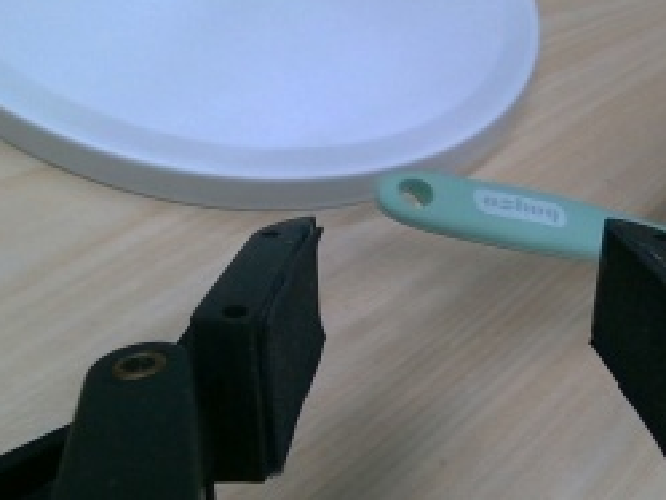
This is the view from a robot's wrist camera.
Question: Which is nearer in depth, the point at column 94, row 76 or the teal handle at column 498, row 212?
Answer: teal handle at column 498, row 212

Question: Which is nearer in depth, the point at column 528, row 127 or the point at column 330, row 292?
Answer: point at column 330, row 292

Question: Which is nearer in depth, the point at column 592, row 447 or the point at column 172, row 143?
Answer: point at column 592, row 447

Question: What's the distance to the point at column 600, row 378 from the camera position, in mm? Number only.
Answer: 145

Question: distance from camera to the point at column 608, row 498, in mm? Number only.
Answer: 127

